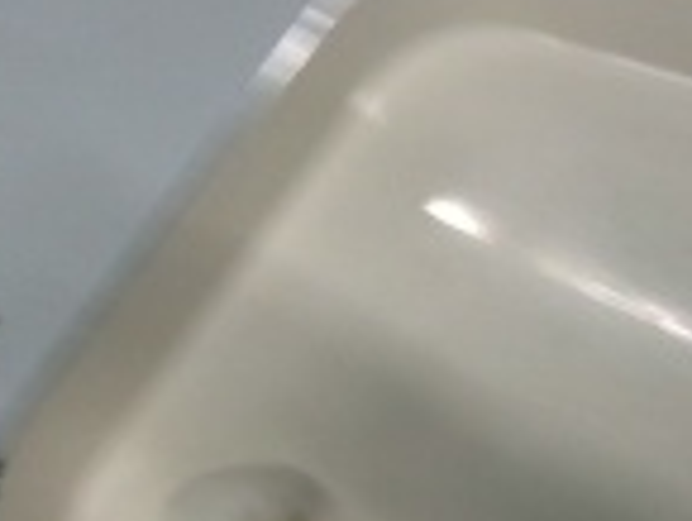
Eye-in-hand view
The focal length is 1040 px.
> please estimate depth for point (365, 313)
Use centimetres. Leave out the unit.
18.4
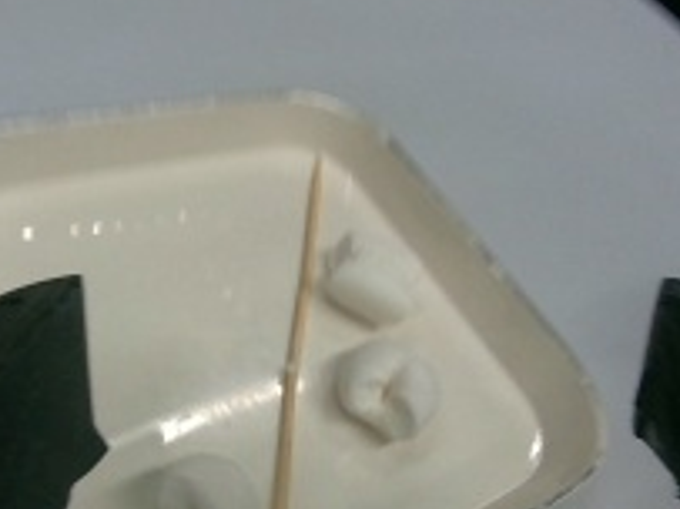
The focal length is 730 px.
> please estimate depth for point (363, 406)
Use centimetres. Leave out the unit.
18.9
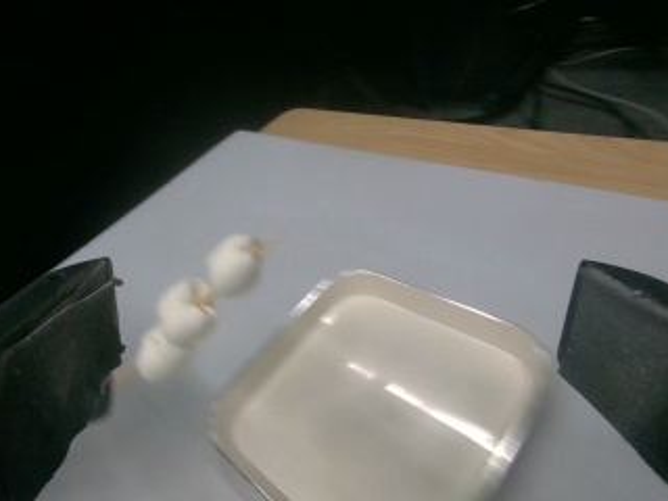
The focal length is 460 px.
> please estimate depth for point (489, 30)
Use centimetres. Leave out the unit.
144.0
